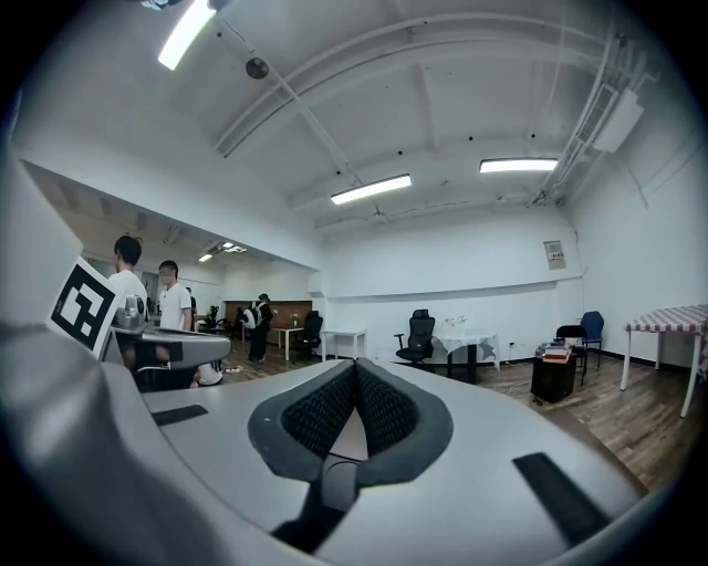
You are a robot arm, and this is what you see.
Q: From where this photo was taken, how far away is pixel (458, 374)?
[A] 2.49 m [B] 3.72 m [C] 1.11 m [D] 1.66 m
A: A
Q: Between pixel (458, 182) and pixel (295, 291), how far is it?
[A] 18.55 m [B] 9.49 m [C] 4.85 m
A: C
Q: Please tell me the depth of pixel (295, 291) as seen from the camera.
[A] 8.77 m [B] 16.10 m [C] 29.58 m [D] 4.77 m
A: D
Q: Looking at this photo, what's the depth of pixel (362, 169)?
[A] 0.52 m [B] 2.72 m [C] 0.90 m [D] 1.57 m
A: B
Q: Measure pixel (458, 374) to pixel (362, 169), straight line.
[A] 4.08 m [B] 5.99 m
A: A
